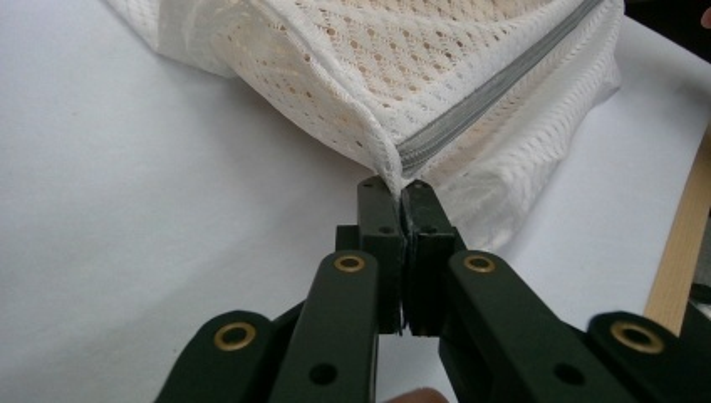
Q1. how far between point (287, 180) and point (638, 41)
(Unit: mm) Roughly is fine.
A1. 353

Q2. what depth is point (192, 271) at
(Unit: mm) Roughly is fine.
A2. 118

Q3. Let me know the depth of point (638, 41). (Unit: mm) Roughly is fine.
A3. 320

